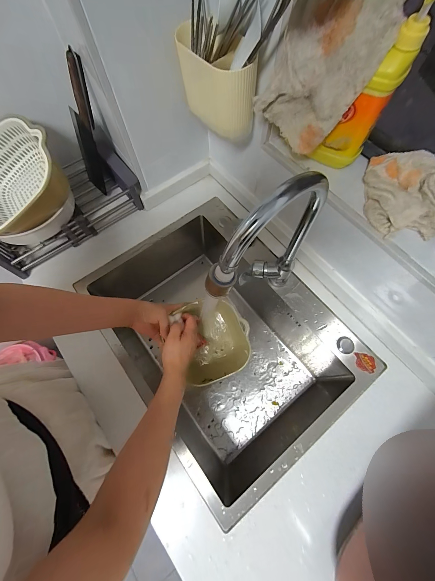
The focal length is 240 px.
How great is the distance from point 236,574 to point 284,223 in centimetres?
69.1

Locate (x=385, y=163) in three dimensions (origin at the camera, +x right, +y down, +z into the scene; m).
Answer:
(0.300, -0.225, 0.433)

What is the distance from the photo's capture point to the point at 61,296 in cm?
37.7

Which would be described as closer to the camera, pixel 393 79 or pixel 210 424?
pixel 393 79

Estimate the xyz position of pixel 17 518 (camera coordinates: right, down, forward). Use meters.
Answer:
(-0.202, 0.231, 0.246)

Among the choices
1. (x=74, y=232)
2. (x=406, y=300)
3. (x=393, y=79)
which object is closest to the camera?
(x=393, y=79)

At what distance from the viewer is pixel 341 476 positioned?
0.45 m

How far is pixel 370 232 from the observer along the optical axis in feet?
1.41

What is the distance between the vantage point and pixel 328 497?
44.0 cm

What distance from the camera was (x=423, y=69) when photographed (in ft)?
1.77

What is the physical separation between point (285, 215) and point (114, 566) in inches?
25.06

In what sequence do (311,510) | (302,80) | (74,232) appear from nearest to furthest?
(302,80) → (311,510) → (74,232)

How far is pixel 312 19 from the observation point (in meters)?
0.33

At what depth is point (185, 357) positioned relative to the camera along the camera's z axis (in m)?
0.43

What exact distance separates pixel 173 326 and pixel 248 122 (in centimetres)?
40.4

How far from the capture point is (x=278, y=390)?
68.5cm

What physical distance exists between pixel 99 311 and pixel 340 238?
0.49 m

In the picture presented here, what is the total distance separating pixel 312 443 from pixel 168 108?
821 mm

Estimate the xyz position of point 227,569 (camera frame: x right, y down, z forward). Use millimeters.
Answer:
(17, 470, 409)

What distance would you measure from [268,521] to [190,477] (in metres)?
0.15

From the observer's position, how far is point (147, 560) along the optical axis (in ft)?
3.31

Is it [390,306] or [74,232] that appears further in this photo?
[74,232]

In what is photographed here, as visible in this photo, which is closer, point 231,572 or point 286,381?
point 231,572
